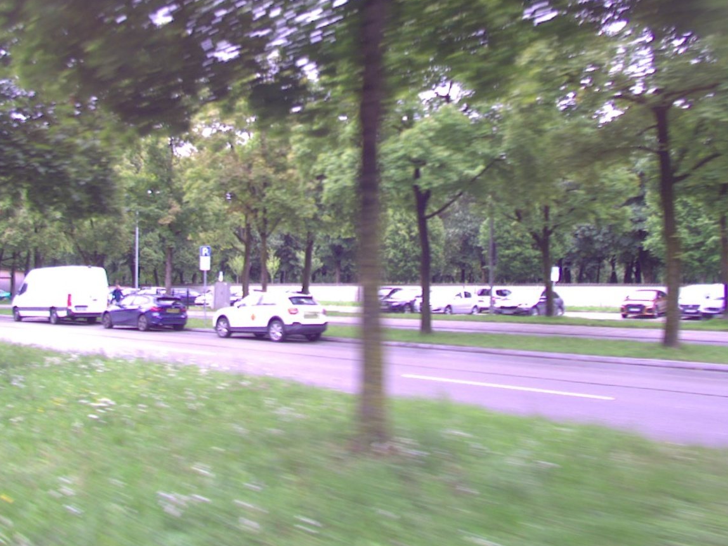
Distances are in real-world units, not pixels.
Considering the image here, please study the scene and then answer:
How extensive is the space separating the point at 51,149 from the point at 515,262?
42742 millimetres

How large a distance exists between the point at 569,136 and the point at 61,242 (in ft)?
98.8

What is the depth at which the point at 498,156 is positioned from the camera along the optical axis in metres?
16.4

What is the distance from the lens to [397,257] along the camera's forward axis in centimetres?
5477

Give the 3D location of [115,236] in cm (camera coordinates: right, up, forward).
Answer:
(-1318, 187, 3307)

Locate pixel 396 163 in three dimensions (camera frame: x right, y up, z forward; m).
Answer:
(0.83, 2.75, 16.41)

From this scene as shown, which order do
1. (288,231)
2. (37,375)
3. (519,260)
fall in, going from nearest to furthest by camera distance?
(37,375) < (288,231) < (519,260)

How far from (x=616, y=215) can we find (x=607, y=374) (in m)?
16.6

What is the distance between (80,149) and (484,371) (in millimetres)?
7961

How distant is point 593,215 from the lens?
81.2 feet

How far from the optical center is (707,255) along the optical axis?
42.1 m

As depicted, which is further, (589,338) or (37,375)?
(589,338)

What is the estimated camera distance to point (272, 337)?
1924 centimetres

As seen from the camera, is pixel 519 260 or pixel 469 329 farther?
pixel 519 260

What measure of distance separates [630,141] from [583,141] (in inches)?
42.0

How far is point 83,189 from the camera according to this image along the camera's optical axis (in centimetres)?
952

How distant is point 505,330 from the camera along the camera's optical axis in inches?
855

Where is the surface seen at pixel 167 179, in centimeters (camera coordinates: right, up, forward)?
(-888, 409, 2826)

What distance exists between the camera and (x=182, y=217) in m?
28.2

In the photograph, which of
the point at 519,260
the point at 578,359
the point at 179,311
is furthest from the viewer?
the point at 519,260

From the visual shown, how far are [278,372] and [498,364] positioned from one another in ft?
16.3

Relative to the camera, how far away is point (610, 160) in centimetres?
1539

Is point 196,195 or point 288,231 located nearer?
point 196,195
